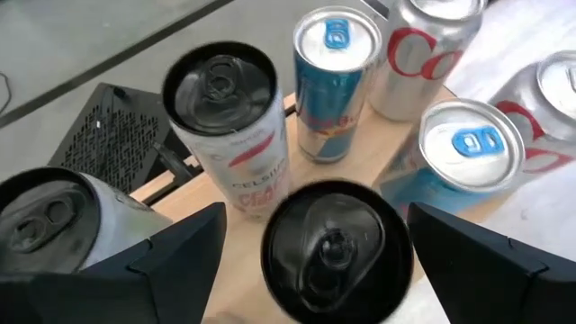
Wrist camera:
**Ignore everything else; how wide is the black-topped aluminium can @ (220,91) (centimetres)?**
4.8

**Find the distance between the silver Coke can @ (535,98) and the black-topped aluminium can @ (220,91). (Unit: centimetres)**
17.8

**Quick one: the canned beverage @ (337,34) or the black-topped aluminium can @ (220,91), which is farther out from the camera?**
canned beverage

